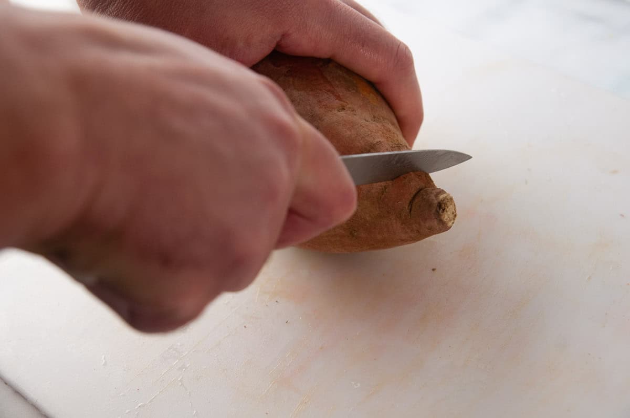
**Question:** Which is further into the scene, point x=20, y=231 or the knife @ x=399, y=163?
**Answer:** knife @ x=399, y=163

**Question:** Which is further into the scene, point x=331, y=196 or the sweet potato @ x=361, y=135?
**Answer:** sweet potato @ x=361, y=135

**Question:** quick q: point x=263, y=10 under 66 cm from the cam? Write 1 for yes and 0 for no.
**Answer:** 1

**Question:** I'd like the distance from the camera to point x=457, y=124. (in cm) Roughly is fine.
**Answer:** 57

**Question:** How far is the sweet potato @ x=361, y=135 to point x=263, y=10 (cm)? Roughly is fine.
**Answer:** 8

